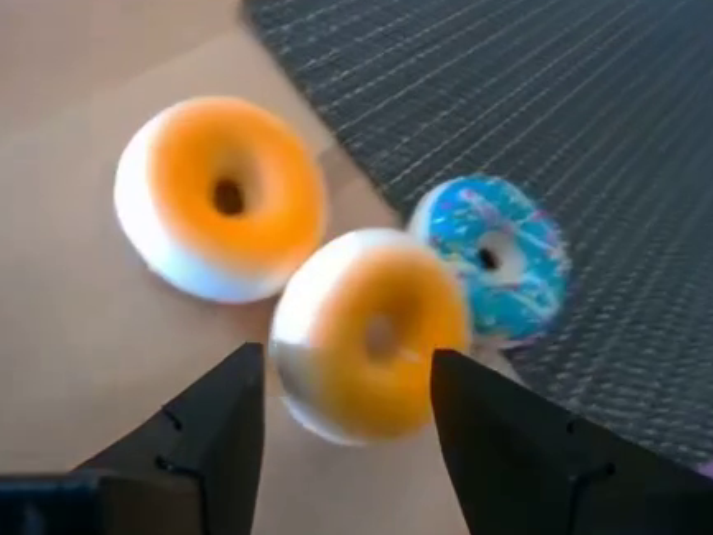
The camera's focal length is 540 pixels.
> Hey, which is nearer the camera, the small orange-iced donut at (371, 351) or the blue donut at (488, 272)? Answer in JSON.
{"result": "small orange-iced donut"}
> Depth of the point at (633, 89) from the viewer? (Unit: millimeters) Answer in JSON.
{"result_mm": 260}
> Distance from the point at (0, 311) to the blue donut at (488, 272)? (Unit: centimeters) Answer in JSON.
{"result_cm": 12.7}
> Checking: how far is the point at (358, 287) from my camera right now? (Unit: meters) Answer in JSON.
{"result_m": 0.112}
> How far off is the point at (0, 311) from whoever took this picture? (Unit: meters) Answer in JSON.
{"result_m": 0.106}
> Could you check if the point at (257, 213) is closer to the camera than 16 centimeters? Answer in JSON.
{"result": true}
